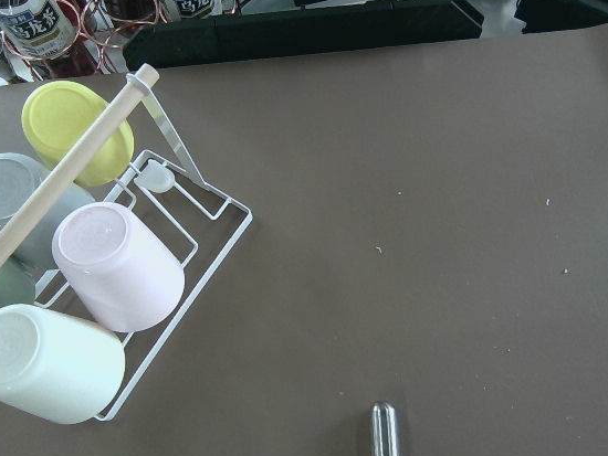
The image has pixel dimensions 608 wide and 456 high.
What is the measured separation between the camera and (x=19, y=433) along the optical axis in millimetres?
452

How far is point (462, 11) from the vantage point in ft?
1.809

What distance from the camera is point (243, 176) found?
20.94 inches

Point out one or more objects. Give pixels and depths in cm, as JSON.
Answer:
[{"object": "cup rack", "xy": [220, 257], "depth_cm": 49.9}]

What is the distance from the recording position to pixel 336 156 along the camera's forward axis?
1.755 ft

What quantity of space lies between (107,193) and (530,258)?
16.70 inches

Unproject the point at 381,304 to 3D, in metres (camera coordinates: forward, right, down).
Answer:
(0.478, 0.073, 0.072)

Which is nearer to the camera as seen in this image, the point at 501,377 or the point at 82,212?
the point at 82,212

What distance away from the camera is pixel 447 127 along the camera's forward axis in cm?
54.0

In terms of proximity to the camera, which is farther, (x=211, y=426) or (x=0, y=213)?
(x=211, y=426)

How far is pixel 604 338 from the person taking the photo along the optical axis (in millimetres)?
457

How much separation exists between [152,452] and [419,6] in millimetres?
504

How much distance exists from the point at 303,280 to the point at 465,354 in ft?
0.538

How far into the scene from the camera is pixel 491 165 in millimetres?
523

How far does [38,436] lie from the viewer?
450mm

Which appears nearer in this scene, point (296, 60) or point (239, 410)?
point (239, 410)

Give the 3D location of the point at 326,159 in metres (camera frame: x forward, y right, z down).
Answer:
(0.534, 0.024, -0.071)

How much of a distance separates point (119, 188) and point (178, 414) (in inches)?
9.06
